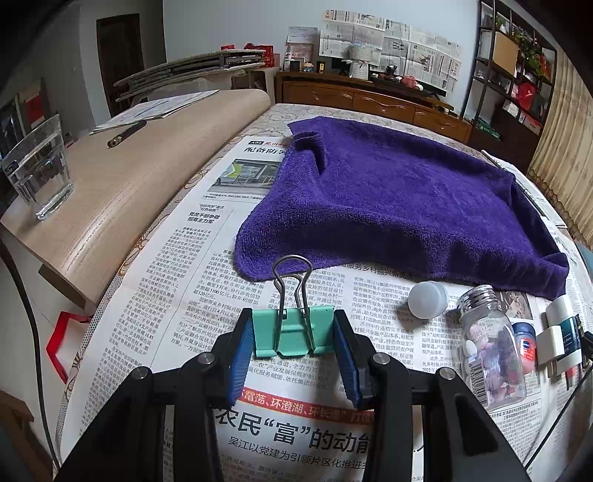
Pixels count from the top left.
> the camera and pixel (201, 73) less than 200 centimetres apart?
yes
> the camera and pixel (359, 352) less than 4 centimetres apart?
no
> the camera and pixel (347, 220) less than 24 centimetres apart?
yes
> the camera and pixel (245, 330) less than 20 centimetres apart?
yes
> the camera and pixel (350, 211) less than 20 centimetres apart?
yes
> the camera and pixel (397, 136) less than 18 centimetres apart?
no
